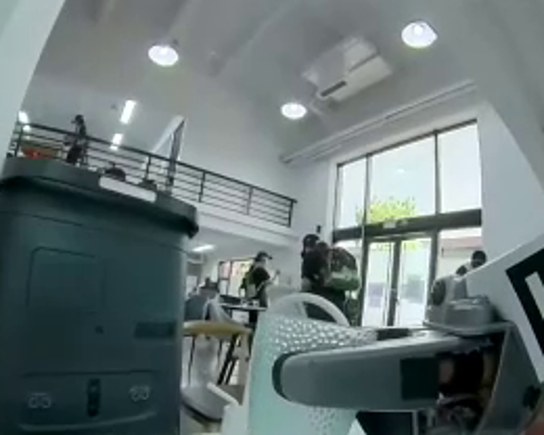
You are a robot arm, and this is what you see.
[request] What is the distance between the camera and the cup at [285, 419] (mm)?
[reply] 143mm
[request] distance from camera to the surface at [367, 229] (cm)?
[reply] 695.6cm
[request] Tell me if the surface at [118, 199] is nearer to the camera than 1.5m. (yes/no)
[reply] yes
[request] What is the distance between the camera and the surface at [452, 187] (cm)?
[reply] 555.2cm
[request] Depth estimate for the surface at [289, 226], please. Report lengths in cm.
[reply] 820.1cm
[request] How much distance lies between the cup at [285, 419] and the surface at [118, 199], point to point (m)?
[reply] 0.598m
